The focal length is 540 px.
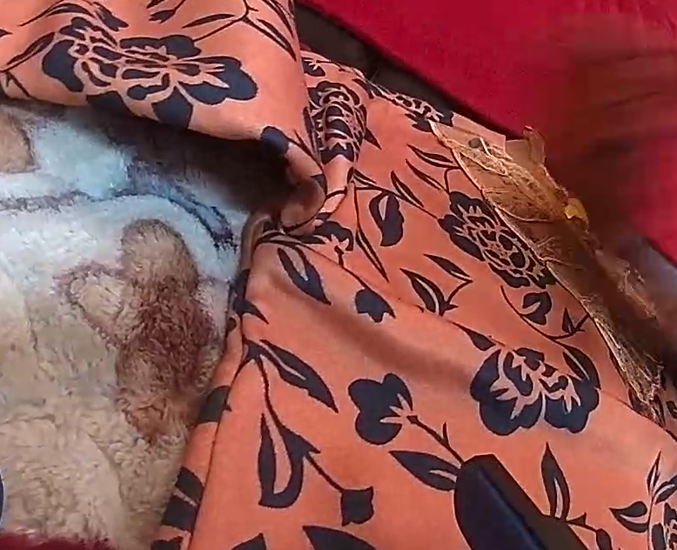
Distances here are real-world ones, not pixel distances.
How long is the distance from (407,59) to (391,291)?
0.853 ft

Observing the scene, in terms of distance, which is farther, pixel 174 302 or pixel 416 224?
pixel 416 224

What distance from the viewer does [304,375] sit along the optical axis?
0.454 ft

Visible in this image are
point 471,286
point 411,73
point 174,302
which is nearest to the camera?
point 174,302

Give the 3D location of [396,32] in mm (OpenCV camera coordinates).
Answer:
(50, -180, 372)

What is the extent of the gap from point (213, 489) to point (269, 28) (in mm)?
167

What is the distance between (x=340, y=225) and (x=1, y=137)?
0.391ft

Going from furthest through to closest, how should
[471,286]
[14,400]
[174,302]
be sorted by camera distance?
[471,286]
[174,302]
[14,400]

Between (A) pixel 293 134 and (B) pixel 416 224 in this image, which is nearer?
(A) pixel 293 134

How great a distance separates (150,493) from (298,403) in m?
0.044

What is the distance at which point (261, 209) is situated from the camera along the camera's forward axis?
17.6 cm

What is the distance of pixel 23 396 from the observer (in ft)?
0.352

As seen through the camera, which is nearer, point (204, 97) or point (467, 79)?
point (204, 97)

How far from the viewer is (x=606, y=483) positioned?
0.567 feet

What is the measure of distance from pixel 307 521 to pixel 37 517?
62 mm

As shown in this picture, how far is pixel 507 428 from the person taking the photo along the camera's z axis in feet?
0.542

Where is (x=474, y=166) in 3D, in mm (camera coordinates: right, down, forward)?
(82, -63, 304)

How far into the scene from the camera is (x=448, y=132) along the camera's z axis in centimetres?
32.0

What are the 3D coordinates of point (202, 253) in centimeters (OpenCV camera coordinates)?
(-4.2, -0.7, 16.1)

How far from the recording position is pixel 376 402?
0.481ft

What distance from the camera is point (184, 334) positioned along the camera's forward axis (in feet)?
0.465

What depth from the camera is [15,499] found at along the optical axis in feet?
0.301

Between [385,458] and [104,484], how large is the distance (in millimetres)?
72
